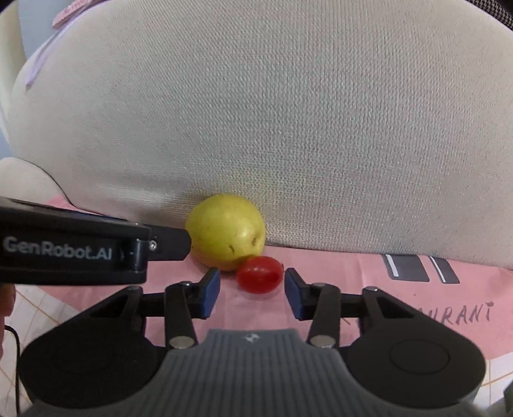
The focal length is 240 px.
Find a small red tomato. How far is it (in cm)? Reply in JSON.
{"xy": [259, 273], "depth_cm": 16.7}
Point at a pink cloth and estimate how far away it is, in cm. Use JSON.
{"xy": [416, 288], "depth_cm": 16.0}
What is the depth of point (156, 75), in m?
0.18
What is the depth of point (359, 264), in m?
0.19
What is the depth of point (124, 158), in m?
0.22
